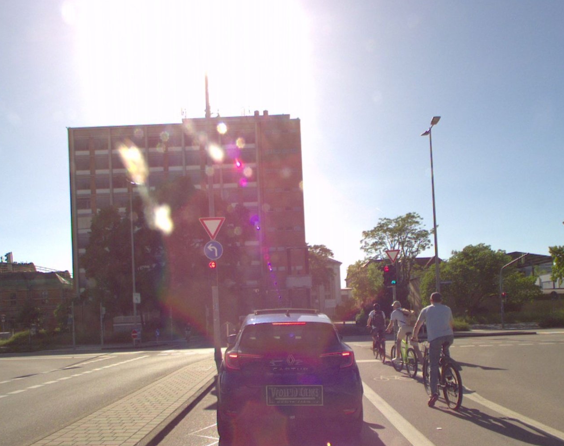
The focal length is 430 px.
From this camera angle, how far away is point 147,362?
14974 millimetres

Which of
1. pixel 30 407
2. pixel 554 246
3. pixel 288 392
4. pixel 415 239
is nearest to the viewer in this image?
pixel 288 392

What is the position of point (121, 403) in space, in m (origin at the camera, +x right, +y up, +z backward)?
(-2.61, -2.86, -6.58)

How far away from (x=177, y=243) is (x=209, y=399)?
1788 inches

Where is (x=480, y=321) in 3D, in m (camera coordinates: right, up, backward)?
(20.39, -10.01, -43.43)

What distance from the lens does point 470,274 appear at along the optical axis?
41200mm

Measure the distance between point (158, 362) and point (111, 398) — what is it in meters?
7.49

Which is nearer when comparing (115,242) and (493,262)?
(493,262)

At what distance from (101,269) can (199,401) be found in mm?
48307

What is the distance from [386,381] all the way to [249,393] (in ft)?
16.9

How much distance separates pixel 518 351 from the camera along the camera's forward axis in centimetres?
1406

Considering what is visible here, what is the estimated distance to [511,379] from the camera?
29.2 feet

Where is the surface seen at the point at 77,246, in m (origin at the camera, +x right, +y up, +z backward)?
(-37.65, -4.47, -80.26)

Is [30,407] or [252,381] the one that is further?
[30,407]

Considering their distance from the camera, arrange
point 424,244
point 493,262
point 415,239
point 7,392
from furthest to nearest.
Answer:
point 424,244, point 415,239, point 493,262, point 7,392

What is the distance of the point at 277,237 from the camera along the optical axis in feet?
266

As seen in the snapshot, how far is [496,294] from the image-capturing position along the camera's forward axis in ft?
149

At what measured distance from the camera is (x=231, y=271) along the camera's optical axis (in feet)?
181

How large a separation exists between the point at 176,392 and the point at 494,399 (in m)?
5.62

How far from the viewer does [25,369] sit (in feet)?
49.5

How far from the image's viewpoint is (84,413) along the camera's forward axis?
19.5ft

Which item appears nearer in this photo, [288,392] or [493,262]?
[288,392]

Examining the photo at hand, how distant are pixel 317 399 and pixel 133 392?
451 centimetres
